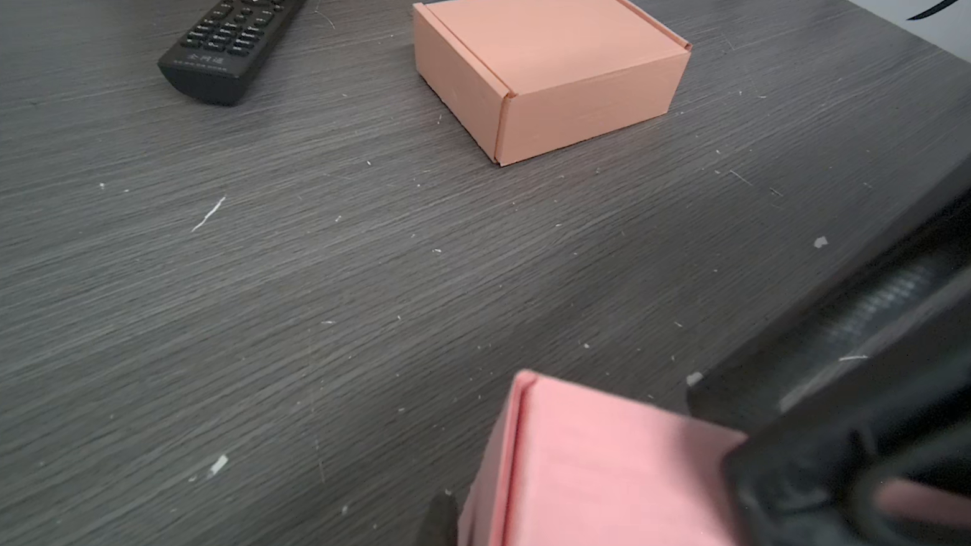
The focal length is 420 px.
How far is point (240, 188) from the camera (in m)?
0.22
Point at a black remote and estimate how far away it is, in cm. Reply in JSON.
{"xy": [208, 65], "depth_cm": 23.2}
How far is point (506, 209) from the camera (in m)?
0.23
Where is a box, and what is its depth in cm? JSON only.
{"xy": [553, 65], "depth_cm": 23.8}
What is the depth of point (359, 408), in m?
0.16
